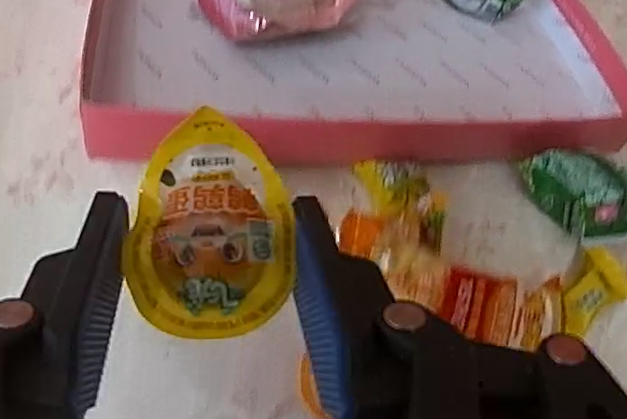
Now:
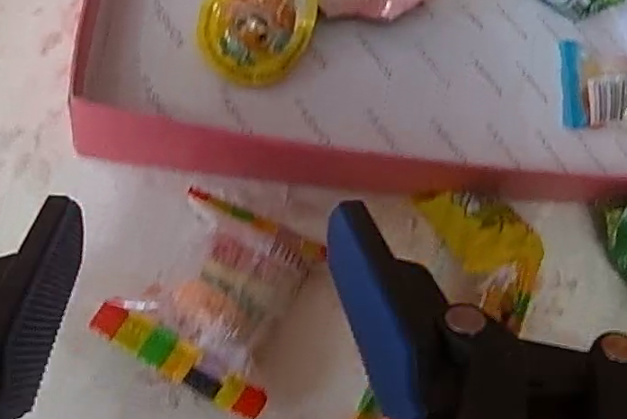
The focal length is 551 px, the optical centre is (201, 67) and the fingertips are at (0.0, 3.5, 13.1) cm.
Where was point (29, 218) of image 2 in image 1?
[76, 216]
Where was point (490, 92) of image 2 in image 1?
[416, 84]
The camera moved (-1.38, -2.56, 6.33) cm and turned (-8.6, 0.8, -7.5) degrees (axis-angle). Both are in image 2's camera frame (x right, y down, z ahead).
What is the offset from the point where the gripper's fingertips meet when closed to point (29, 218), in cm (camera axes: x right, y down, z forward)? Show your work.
Same point in image 1: (76, 216)
Lens distortion: large, but it mostly cancels out here
Corrected for the turn = (76, 216) rotated by (8.6, -0.8, 7.5) degrees = (59, 113)
Shift in y = 113 - 218 = -105 px
Pixels from centre = 113 - 67 = 46 px
Depth = (focal length * move down - pixels from centre * move ahead) / shift = (551 * (-2.56) - 46 * 6.33) / (-105) = (-1410.56 - 291.18) / (-105) = -1701.74 / (-105) = 16.2 cm
Right of the camera ~ -5.4 cm
Down from the camera ~ 4.7 cm
From the fingertips = (right, down, depth) - fingertips = (-5.4, 4.7, 16.2) - (0.0, 3.5, 13.1) = (-5.4, 1.2, 3.1) cm
Between the fingers? no
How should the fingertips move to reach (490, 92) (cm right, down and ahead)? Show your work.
Same point in image 1: (416, 84)
Lens distortion: too large to triangulate
Depth ~ 20.1 cm
Right of the camera ~ 11.7 cm
Down from the camera ~ 1.0 cm
From the fingertips = (right, down, depth) - fingertips = (11.7, 1.0, 20.1) - (0.0, 3.5, 13.1) = (11.7, -2.5, 7.0) cm
Between the fingers? no
